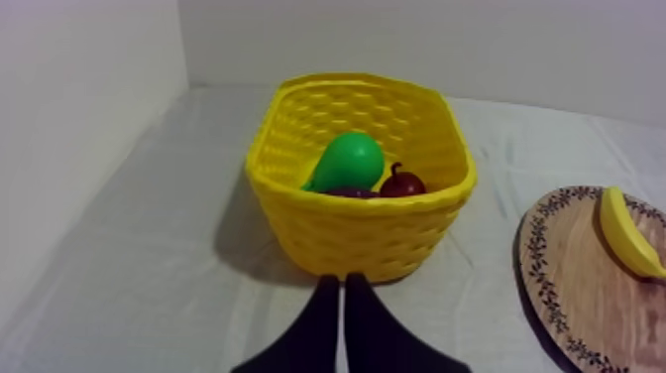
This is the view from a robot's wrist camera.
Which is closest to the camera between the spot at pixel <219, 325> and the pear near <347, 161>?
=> spot at pixel <219, 325>
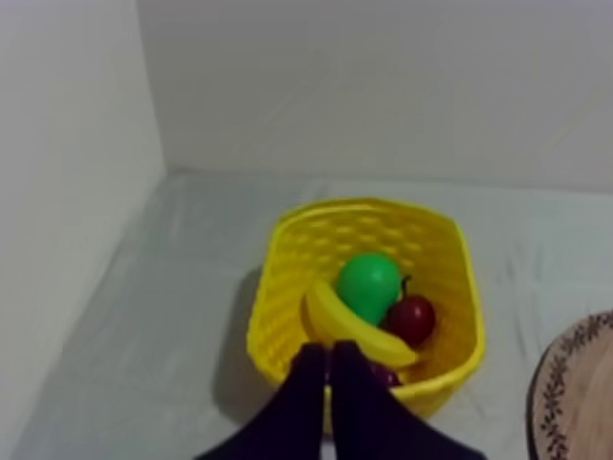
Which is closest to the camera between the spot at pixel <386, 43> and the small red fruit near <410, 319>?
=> small red fruit near <410, 319>
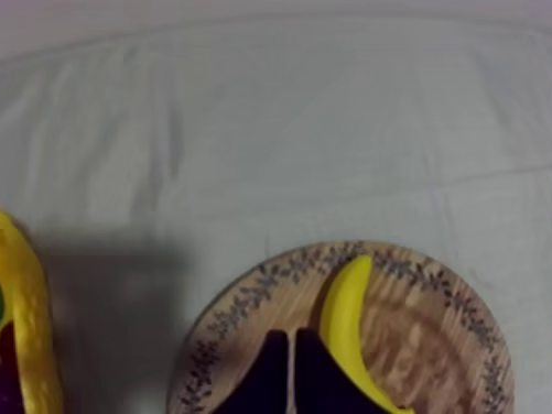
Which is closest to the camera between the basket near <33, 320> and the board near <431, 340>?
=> basket
